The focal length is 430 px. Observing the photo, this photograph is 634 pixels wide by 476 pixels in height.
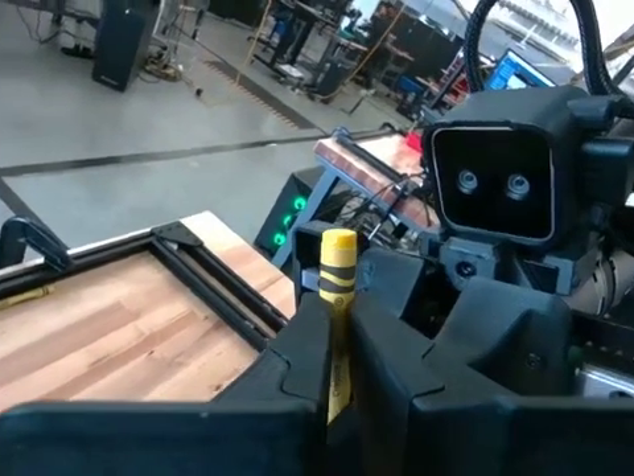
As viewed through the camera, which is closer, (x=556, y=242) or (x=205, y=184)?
(x=556, y=242)

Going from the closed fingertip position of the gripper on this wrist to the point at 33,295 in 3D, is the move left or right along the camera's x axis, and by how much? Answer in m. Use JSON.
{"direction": "left", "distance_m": 0.330}

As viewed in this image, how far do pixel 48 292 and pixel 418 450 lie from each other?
54.3 centimetres

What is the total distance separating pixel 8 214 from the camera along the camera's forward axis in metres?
1.717

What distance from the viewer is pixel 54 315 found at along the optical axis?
0.472 m

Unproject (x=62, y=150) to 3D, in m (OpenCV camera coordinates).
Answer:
(-1.390, -0.480, 2.272)

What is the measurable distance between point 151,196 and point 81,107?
983 mm

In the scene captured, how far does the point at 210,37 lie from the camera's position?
5677 mm

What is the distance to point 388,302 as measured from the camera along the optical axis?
0.151 meters

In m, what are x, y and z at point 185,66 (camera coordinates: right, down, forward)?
(-1.442, -1.872, 4.627)

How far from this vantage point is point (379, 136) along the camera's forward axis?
85.48 inches

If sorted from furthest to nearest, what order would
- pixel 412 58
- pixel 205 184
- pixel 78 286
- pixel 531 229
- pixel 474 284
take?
pixel 412 58
pixel 205 184
pixel 78 286
pixel 531 229
pixel 474 284

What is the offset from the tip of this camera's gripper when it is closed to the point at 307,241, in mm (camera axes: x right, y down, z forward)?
(-11, -18, 101)

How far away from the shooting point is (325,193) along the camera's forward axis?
1.659m

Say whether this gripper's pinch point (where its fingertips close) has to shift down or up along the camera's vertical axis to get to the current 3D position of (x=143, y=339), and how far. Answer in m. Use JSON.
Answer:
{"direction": "down", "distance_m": 0.103}

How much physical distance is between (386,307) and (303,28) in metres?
6.053

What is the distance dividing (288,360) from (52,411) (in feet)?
0.132

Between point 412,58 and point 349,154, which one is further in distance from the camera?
point 412,58

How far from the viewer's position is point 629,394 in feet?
0.399

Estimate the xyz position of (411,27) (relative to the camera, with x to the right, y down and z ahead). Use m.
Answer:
(1.159, -2.594, 5.311)

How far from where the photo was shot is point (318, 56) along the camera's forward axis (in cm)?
571.3

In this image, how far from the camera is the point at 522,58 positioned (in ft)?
8.593

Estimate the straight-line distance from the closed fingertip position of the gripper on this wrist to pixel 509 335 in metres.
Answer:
0.051

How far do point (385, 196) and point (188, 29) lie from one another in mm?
4917

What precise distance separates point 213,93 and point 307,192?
2.667 m

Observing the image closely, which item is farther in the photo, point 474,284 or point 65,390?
point 65,390

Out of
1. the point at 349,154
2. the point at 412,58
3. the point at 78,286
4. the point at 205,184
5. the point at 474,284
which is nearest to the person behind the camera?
the point at 474,284
